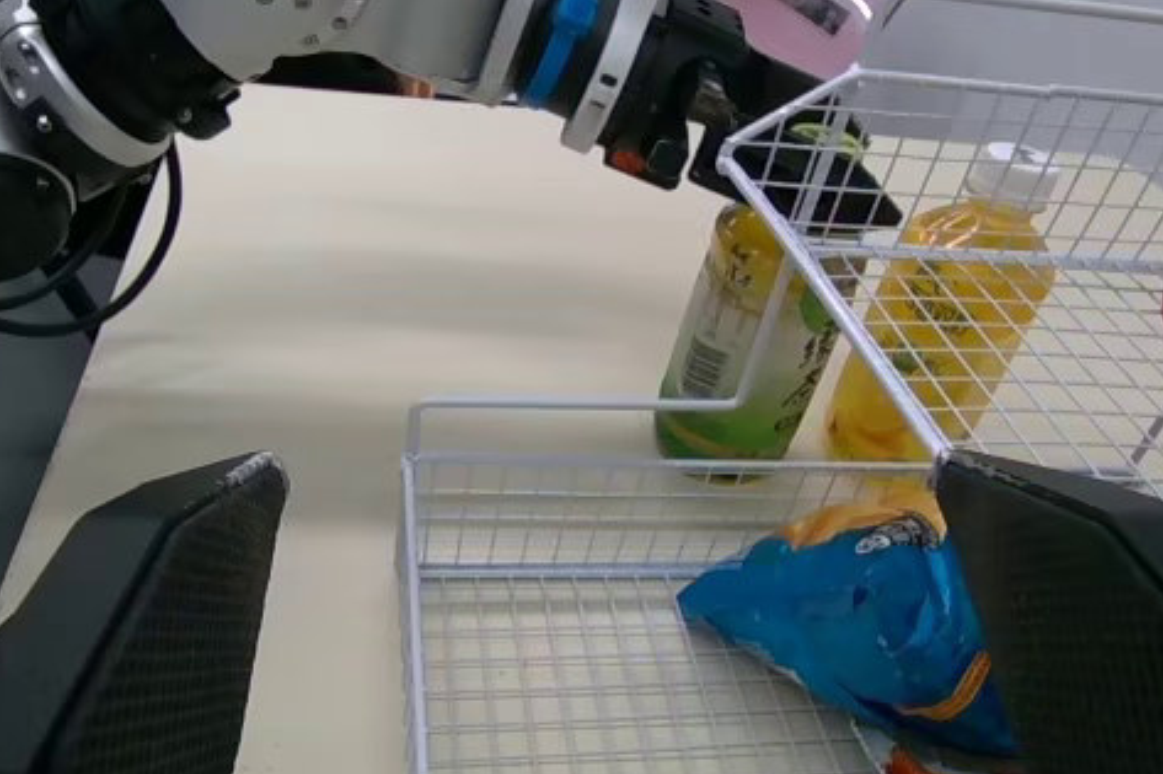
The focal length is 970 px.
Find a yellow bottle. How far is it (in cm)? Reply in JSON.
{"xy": [950, 315], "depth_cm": 39.7}
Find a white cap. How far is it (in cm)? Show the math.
Position in the image: (1011, 173)
Edges: (973, 163), (1053, 187)
Size in pixels = sqrt((1053 - 973)^2 + (187 - 163)^2) = 84 px
True size ≈ 3.1 cm
Depth = focal length * true size / size in pixels = 970 * 3.1 / 84 = 35.8 cm
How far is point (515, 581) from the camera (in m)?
0.400
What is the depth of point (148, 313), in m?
0.499
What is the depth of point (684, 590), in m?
0.392
